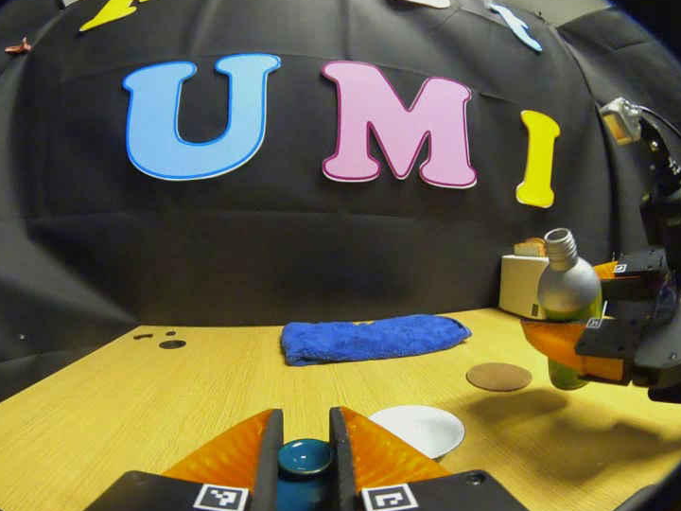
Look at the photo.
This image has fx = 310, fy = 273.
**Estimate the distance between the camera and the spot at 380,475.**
7.3cm

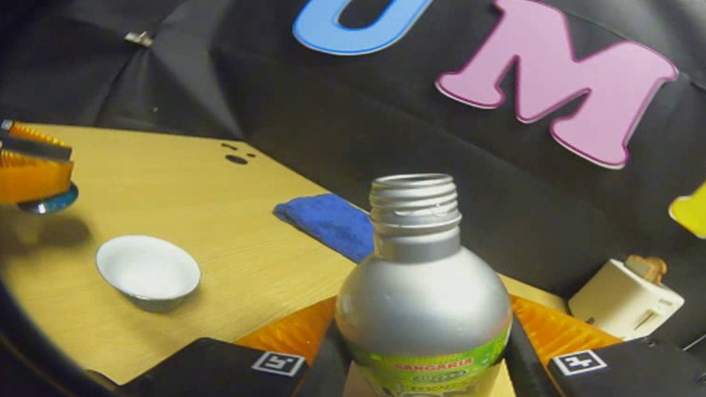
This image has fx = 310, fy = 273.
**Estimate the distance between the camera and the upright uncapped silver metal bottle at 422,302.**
8.6cm

